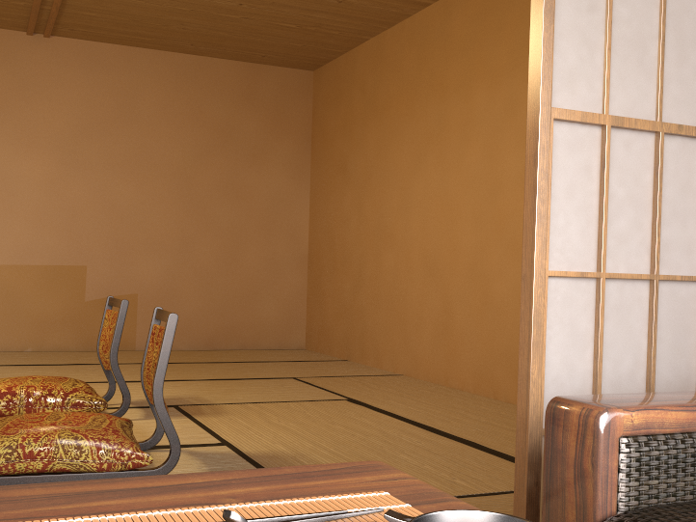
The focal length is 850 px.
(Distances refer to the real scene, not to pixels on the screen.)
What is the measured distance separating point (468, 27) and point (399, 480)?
191 inches

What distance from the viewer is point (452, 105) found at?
543 cm

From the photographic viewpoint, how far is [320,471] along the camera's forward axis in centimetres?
82

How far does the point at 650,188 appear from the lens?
2.84 m

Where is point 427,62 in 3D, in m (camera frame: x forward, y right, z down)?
(5.76, 0.53, -1.33)

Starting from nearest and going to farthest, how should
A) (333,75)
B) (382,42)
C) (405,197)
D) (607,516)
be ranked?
(607,516) → (405,197) → (382,42) → (333,75)

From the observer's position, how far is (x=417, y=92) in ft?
19.3

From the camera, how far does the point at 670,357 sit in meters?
3.11

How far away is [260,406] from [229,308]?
3147mm

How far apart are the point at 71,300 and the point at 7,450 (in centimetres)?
446

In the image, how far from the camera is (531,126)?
1577 mm

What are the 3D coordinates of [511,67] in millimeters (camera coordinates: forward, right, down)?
(4844, 923, -1092)

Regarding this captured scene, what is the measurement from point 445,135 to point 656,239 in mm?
3903

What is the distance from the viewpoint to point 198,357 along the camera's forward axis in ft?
22.0

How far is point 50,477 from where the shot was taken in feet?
8.79

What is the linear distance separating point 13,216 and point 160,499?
21.5 ft

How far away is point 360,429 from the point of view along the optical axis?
3.79 m

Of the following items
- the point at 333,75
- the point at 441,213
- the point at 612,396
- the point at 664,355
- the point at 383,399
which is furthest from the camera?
the point at 333,75

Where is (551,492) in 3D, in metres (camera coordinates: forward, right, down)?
(1.18, 0.28, 0.32)

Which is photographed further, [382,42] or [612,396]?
[382,42]

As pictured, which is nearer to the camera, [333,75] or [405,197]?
[405,197]

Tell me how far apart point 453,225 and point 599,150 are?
2.65 m
